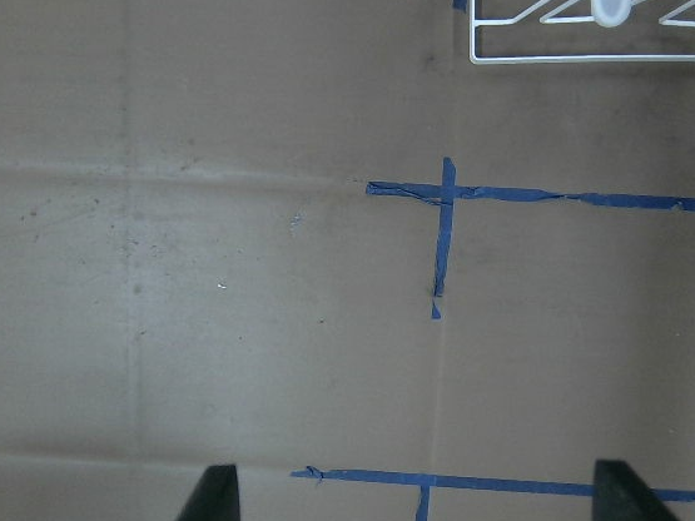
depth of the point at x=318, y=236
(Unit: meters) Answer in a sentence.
In camera coordinates, the point at x=318, y=236 has a depth of 0.463m.
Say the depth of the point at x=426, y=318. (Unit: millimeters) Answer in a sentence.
The point at x=426, y=318 has a depth from the camera of 467mm.
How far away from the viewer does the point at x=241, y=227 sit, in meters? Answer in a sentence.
The point at x=241, y=227 sits 0.466m from the camera.
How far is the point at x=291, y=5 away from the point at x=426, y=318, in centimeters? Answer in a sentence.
The real-world distance between the point at x=291, y=5 and the point at x=426, y=318 is approximately 26.2cm.
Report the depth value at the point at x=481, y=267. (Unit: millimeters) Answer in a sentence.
The distance between the lens and the point at x=481, y=267 is 459mm.
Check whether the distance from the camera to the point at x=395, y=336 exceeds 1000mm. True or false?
false
